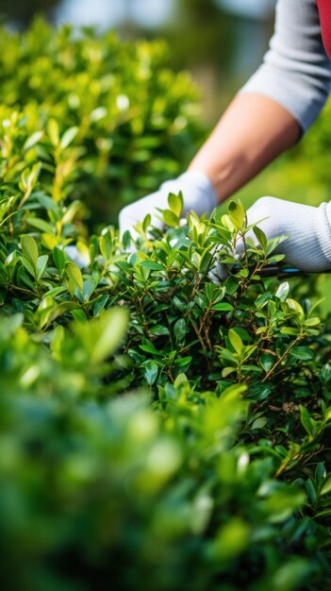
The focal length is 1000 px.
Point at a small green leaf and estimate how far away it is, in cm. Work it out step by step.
Position in the image: (29, 249)
Edges: (25, 235), (35, 270)
Apparent span = √((35 - 25)² + (270 - 235)²) = 36 px
Actual span ≈ 3.9 cm
Distance = focal length × actual span / apparent span = 1000 × 3.9 / 36 = 108.3 cm
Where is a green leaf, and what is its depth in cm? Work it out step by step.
Position in the image: (103, 333)
Edges: (88, 351), (124, 309)
Apparent span = √((124 - 88)² + (351 - 309)²) = 55 px
Actual span ≈ 4.6 cm
Distance = focal length × actual span / apparent span = 1000 × 4.6 / 55 = 83.6 cm
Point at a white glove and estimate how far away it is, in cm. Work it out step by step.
Position in the image: (159, 199)
Edges: (119, 221), (212, 186)
Apparent span = √((212 - 119)² + (221 - 186)²) = 99 px
Actual span ≈ 13.8 cm
Distance = focal length × actual span / apparent span = 1000 × 13.8 / 99 = 139.4 cm
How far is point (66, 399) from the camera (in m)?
0.798
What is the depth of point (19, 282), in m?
1.122
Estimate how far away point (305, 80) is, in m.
1.447
